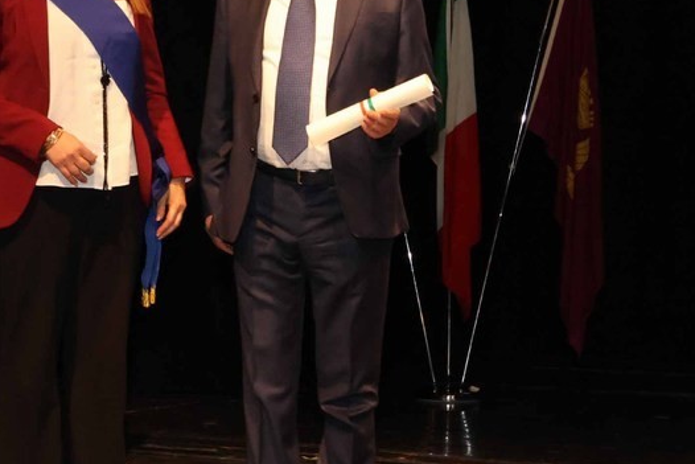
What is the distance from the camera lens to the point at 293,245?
11.2ft

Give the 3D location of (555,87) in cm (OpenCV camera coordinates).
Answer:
(89, -62, 701)

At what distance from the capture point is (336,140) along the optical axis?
3.39 m

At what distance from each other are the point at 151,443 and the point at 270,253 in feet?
7.08

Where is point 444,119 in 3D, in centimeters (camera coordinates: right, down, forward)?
(41, -47, 684)

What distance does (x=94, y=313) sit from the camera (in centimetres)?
336

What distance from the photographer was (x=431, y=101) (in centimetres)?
333

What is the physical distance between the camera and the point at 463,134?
22.7 feet

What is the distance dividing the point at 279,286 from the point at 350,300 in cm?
16

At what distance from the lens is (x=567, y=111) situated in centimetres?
702

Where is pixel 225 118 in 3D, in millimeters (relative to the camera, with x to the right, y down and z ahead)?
(-268, -250, 3525)

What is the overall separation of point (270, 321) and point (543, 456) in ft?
6.74

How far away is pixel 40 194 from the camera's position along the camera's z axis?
130 inches

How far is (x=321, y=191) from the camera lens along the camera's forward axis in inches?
134

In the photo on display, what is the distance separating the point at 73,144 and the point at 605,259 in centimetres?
477

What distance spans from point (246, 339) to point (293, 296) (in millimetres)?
138

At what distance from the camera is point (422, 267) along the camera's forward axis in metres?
7.71
